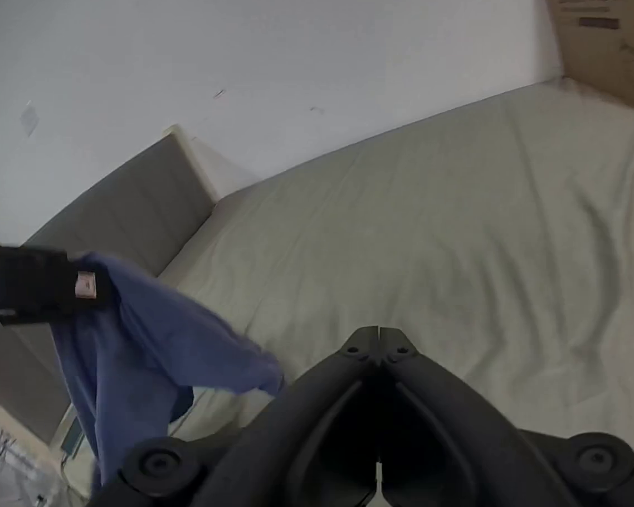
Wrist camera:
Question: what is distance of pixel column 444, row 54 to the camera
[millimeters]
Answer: around 850mm

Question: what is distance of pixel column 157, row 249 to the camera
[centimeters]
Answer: around 102.5cm

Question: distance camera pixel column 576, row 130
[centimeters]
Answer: around 49.7cm

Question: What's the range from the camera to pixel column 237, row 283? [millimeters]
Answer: around 693mm

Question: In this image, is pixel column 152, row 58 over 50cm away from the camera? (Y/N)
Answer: Y

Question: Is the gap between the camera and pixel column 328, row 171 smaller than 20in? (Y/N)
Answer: N

